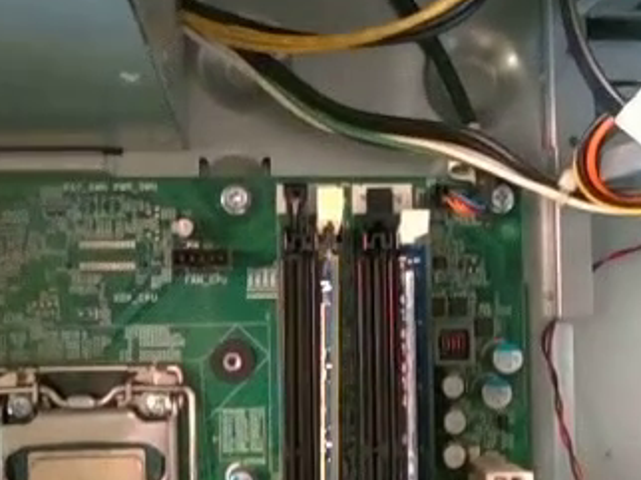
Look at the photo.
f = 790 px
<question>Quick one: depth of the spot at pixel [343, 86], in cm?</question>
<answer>approx. 23.0 cm</answer>
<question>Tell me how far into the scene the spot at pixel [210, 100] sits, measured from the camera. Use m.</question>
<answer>approx. 0.225 m</answer>
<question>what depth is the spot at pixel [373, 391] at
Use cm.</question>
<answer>approx. 20.6 cm</answer>
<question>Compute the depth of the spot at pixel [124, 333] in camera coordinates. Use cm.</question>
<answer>approx. 20.8 cm</answer>
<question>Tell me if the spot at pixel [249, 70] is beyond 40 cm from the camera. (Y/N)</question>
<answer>N</answer>
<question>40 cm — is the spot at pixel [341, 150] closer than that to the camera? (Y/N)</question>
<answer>Y</answer>
